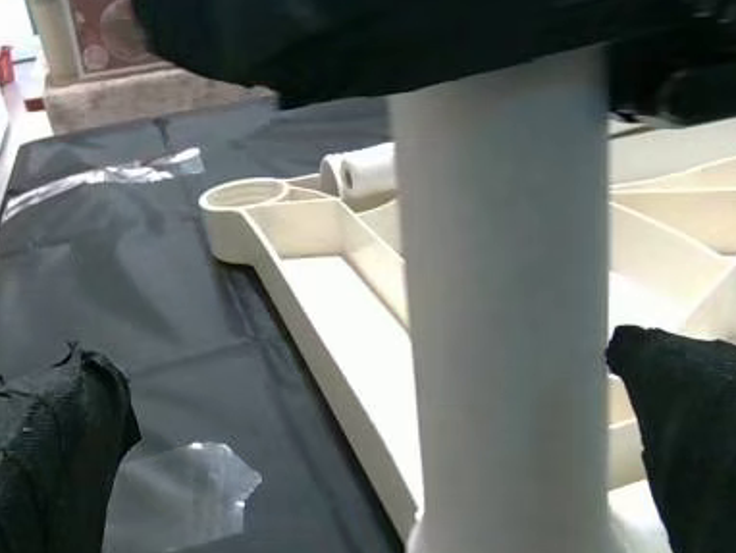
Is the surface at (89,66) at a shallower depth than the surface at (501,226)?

No

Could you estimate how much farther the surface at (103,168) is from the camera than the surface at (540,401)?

Approx. 21.5 inches

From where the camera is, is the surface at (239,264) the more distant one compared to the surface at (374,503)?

Yes

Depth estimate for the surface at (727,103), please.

Approx. 4.3 inches

